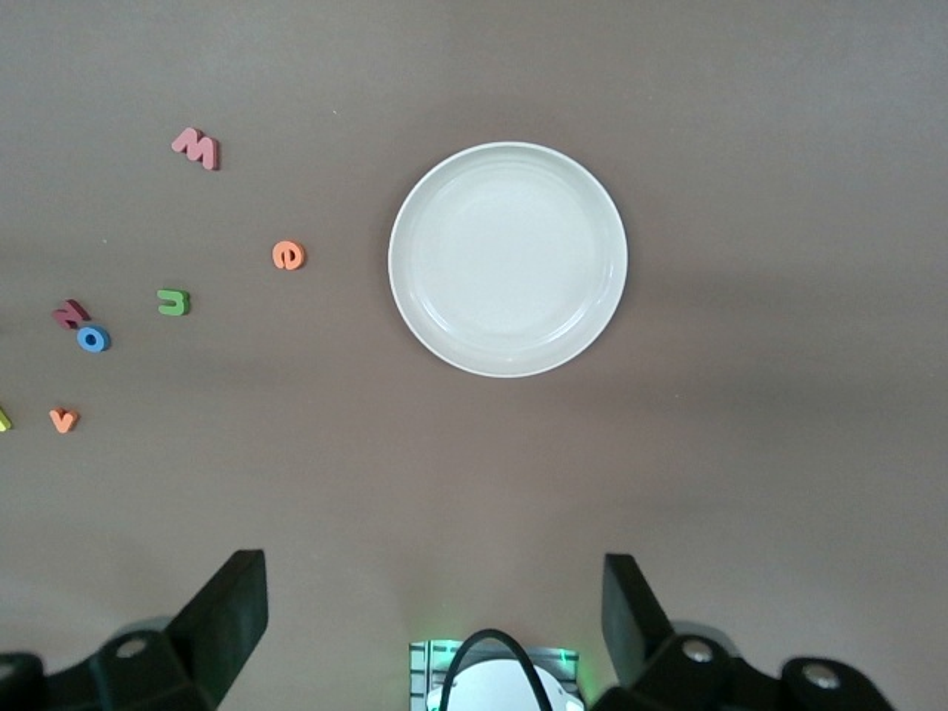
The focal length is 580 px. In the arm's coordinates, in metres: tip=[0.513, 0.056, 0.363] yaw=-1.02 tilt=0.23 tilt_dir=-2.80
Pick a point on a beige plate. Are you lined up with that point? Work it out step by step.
Beige plate: at (508, 259)
Where the gripper would land: (479, 287)
Error right in the image ≈ 0.025 m
Error up in the image ≈ 0.024 m
Image right, in the arm's axes = (cos(yaw), sin(yaw)) = (cos(-1.02), sin(-1.02)) = (0.523, -0.852)
Image up, in the arm's axes = (-sin(yaw), cos(yaw)) = (0.852, 0.523)
Move = error right · image right + error up · image up = 0.025 · (0.523, -0.852) + 0.024 · (0.852, 0.523) = (0.034, -0.009) m
New position = tip + move = (0.513, 0.056) + (0.034, -0.009) = (0.547, 0.047) m
Length of the move = √(0.034² + (-0.009)²) = 0.035 m
Lined up (within 0.02 m)? 0.035 ≥ 0.02, so no
